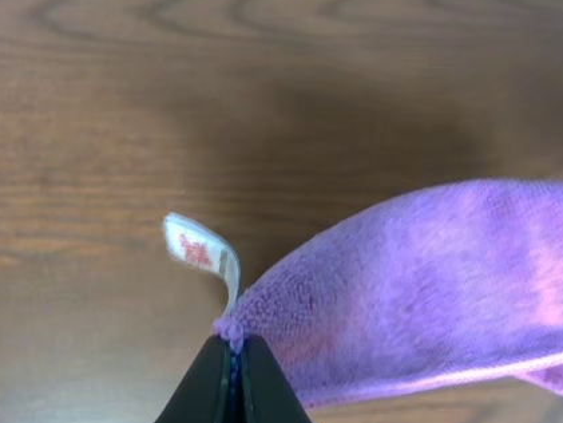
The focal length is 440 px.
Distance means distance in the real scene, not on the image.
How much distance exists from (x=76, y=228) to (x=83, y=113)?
0.369ft

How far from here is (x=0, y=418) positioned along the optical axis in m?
0.317

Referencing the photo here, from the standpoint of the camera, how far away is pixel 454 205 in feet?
0.529

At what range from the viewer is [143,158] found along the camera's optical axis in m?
0.397

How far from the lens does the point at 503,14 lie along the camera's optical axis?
0.550 m

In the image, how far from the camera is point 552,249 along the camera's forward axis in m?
0.163

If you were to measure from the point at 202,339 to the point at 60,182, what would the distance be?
0.189 m

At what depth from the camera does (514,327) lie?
0.152 meters

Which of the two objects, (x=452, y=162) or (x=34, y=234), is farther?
(x=452, y=162)

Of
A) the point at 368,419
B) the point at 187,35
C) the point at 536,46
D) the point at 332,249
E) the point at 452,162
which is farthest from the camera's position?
the point at 536,46

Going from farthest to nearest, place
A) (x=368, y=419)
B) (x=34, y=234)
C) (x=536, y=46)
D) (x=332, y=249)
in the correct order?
1. (x=536, y=46)
2. (x=368, y=419)
3. (x=34, y=234)
4. (x=332, y=249)

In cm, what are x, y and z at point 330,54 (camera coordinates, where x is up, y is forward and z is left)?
(17.1, 47.7, -5.2)

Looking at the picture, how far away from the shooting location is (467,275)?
15.1cm

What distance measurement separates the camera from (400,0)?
520mm

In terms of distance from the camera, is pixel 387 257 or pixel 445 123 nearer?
pixel 387 257

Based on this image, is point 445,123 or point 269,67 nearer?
point 269,67

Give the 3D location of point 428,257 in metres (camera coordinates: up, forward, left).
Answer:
(-0.015, 0.148, -0.047)

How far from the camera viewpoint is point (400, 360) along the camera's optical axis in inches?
5.27

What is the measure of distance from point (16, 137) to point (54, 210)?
0.080 m

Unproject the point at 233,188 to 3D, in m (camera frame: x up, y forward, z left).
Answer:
(0.022, 0.411, 0.047)

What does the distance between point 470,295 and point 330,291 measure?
0.052 metres

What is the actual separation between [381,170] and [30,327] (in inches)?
13.99

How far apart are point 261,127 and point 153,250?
161 millimetres
